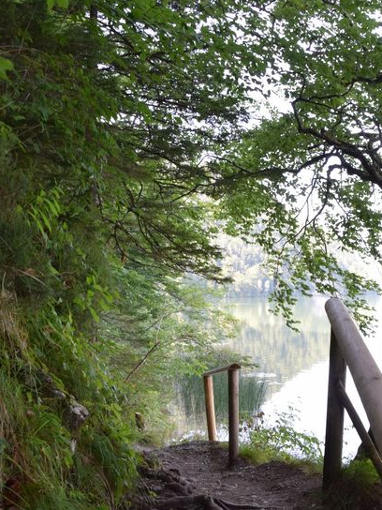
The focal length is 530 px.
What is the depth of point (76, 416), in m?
2.76
